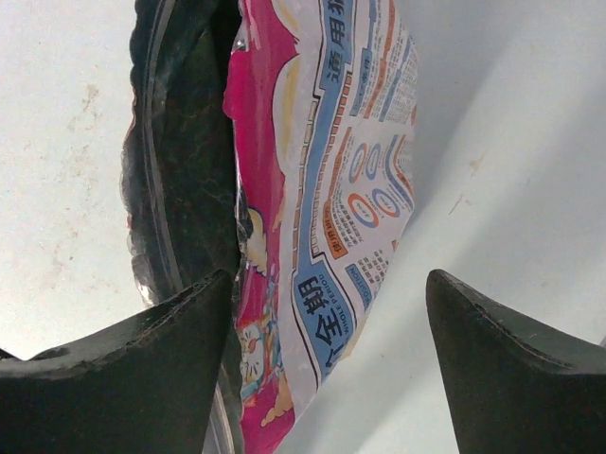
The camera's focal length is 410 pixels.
<question>For this image, determine the depth of pixel (126, 125). In centimeters, please. Return JSON.</question>
<answer>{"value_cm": 40.0}</answer>
<question>what depth is pixel (582, 308) at
In centimeters, please. Return JSON.</question>
<answer>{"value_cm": 44.5}</answer>
<question>Which one is farther, camera-wise: pixel (125, 382) or pixel (322, 421)? Return JSON.</question>
<answer>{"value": "pixel (322, 421)"}</answer>
<question>Distance from camera to pixel (512, 428): does it exceed 18 cm? Return JSON.</question>
<answer>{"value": false}</answer>
<question>What depth does the camera see pixel (39, 361) at (centimeters)? Return JSON.</question>
<answer>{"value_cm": 7.3}</answer>
<question>What is the distance between the camera and pixel (172, 251) (centimeters)? Return JSON.</question>
<answer>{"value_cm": 13.3}</answer>
